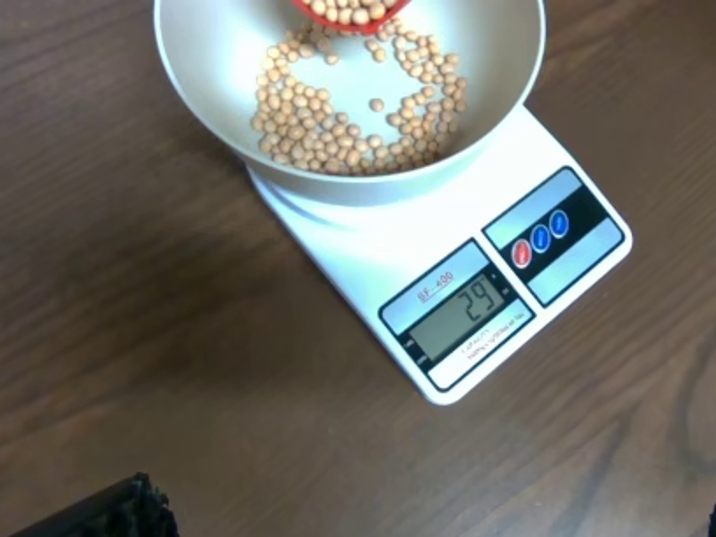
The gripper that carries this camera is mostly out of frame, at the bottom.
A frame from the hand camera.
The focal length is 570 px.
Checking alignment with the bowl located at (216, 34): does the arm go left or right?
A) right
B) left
B
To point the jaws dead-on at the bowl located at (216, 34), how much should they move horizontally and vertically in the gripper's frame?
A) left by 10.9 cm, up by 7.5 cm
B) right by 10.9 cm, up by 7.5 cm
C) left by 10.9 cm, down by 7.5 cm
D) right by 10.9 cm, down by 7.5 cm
A
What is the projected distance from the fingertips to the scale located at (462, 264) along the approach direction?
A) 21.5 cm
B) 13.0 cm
A
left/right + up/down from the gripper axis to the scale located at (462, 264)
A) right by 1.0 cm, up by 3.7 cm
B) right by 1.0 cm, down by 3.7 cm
B
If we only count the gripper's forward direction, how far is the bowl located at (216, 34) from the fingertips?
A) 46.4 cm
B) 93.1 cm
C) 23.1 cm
C
